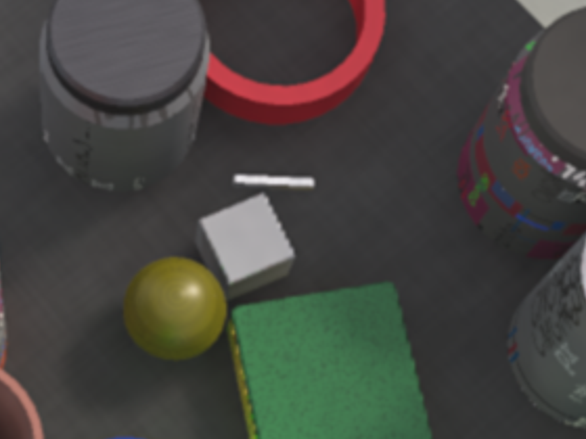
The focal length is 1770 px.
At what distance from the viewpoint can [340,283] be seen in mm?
771

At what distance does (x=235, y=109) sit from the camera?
0.782 metres

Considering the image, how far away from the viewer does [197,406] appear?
747 mm

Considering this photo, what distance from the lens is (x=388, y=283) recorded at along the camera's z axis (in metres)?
0.746
